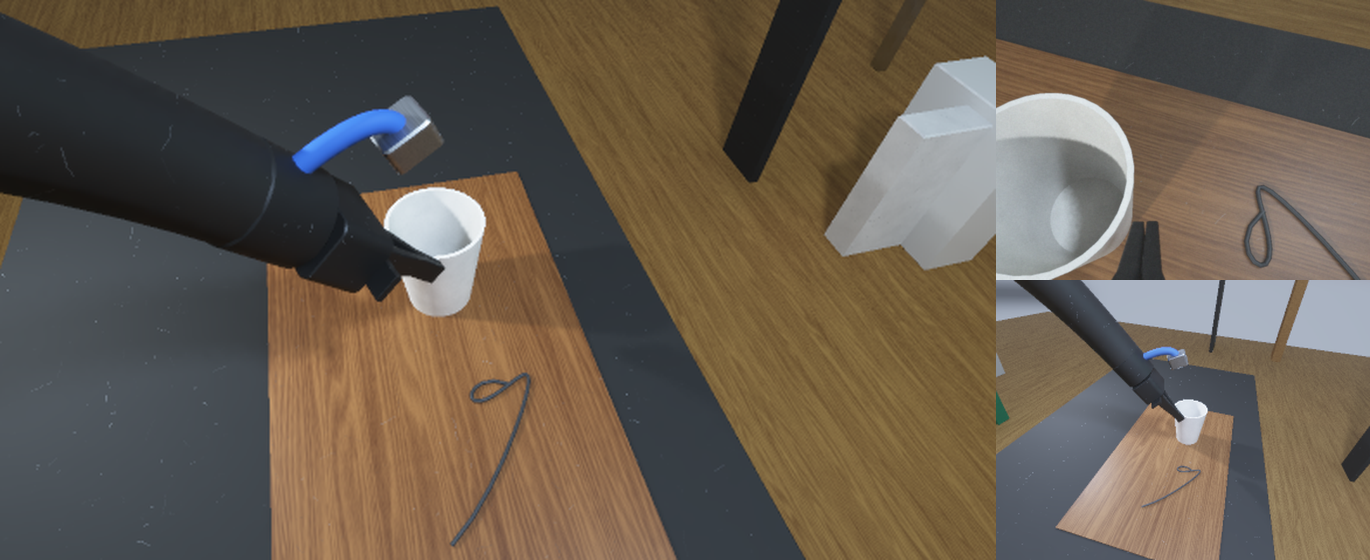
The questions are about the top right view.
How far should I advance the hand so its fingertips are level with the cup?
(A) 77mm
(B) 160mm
A
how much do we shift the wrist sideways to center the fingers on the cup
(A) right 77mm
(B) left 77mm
B
